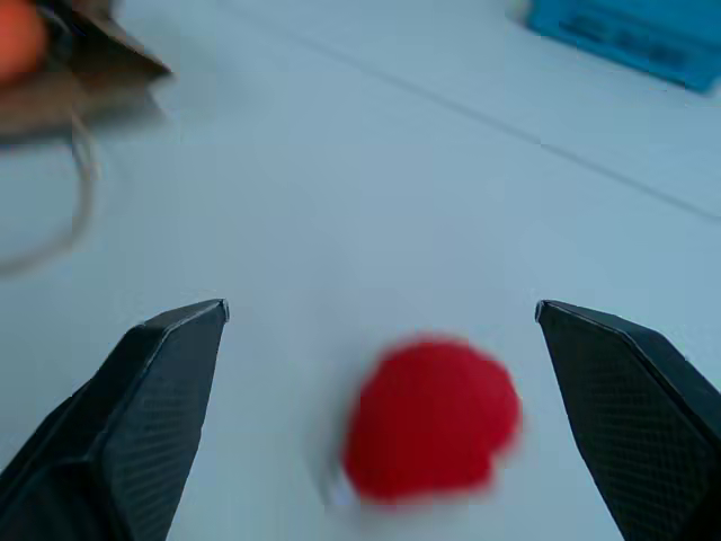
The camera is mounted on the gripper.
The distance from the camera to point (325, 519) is 133 mm.
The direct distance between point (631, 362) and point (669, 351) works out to 6 mm.
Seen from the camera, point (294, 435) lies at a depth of 144 mm.
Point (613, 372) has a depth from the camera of 74 mm.
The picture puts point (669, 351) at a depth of 68 mm.
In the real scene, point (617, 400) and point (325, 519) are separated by 96 mm, point to point.
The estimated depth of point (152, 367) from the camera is 66 mm.
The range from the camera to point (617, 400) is 72 mm.
